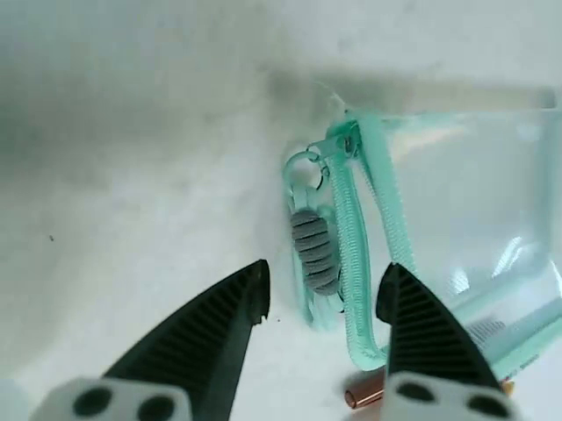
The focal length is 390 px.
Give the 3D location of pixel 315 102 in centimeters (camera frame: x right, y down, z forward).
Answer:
(1.3, -5.3, 19.1)

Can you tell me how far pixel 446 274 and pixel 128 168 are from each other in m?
0.218

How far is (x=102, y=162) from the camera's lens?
156 mm

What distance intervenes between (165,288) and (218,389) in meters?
0.099

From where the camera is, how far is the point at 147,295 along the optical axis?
0.179 meters

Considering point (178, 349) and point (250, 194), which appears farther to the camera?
point (250, 194)

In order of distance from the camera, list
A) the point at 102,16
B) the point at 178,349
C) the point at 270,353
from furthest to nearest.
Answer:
the point at 270,353, the point at 102,16, the point at 178,349

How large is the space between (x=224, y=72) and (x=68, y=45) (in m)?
0.057

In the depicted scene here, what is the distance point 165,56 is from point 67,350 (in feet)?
0.422

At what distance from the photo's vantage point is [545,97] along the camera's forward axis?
27.8 cm

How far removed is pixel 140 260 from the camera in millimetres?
173

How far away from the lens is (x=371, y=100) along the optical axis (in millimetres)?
208

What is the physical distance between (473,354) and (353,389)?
0.191m

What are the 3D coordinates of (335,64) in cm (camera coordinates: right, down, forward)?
(2.2, -7.0, 19.0)

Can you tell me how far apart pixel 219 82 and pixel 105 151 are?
0.176 feet

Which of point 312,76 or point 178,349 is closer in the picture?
point 178,349

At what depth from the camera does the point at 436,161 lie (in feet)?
0.801

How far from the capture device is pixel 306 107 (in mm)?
189

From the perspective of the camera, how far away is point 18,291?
15.4cm

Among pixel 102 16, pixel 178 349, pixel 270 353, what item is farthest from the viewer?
pixel 270 353

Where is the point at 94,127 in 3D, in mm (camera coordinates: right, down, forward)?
(-74, -32, 151)

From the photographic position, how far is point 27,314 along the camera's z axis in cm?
15.7

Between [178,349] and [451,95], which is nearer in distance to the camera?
[178,349]
